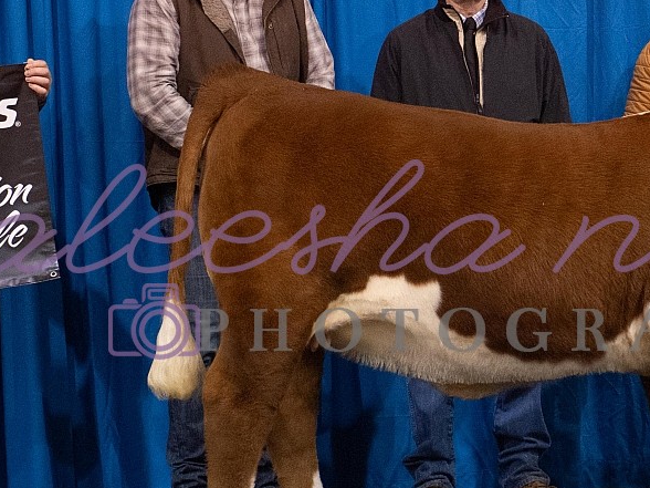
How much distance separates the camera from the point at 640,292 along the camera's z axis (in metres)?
3.85

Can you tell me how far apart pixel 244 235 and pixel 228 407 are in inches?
18.9

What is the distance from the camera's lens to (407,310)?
3.89 metres

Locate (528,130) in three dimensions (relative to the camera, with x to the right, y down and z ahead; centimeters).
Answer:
(60, -34, 399)

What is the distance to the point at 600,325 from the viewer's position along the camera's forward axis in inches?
153

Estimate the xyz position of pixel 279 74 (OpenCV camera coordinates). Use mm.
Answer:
(-154, -584, 4789)

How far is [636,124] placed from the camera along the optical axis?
4027mm

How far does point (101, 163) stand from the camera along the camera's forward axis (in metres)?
5.43

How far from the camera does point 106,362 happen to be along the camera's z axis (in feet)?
17.8

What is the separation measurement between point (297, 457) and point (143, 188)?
1.69 m

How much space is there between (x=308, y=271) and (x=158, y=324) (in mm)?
1652

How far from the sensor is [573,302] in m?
3.85

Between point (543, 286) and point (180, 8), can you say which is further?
point (180, 8)

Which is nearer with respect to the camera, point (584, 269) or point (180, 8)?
point (584, 269)

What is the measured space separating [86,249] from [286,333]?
1.80 meters

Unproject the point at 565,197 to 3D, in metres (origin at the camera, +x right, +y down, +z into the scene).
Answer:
(0.69, -0.13, 3.87)

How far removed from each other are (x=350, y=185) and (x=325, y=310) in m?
0.36

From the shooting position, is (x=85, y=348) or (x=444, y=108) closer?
(x=444, y=108)

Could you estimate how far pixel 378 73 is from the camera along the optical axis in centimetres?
500

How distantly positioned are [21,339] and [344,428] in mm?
1278

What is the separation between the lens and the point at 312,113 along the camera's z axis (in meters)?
3.93
